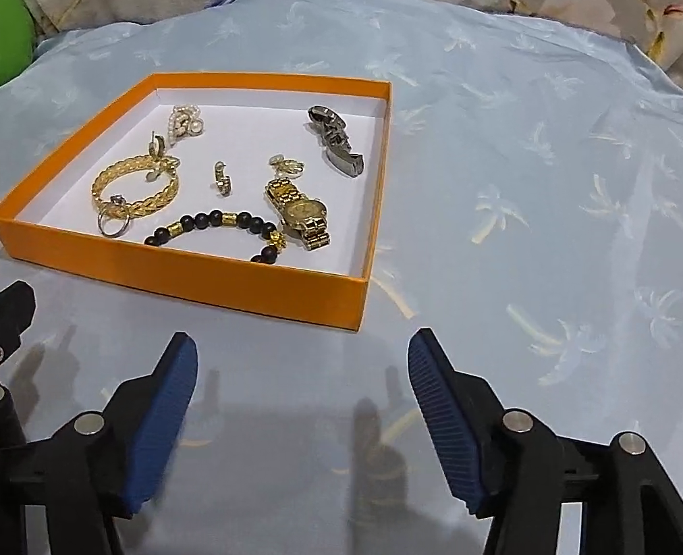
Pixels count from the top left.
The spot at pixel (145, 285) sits 0.18 meters from the camera.
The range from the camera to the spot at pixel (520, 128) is 0.31 meters.
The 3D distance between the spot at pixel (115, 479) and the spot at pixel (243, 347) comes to 0.11 meters.
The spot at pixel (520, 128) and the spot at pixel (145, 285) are 0.30 meters apart.
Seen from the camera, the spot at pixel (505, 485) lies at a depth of 0.07 meters.
